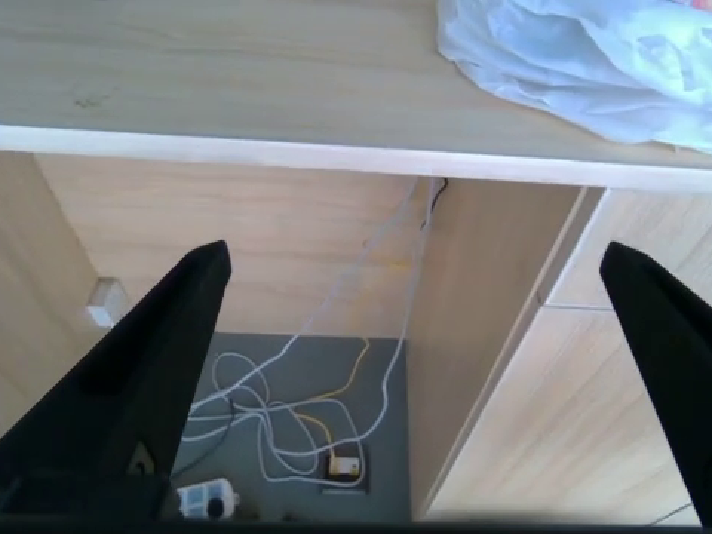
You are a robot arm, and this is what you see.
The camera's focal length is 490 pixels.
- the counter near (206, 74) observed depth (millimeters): 343
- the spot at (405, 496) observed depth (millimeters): 1009
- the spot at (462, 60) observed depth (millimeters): 353
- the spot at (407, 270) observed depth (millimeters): 1034
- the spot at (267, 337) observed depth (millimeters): 1218
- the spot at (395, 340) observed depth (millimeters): 1224
